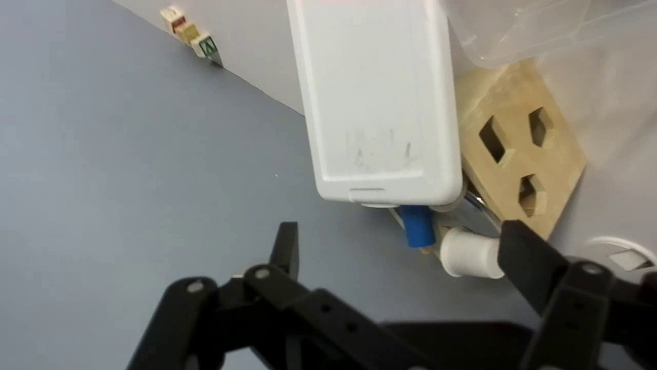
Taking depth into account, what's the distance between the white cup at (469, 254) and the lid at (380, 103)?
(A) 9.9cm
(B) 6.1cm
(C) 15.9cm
(C)
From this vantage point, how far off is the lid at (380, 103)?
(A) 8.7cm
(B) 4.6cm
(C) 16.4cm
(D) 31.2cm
(D)
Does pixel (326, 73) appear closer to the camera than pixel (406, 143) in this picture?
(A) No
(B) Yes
(A)
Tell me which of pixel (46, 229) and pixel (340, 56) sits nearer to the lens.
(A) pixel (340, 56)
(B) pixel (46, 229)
(A)
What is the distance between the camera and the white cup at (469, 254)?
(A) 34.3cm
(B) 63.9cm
(A)
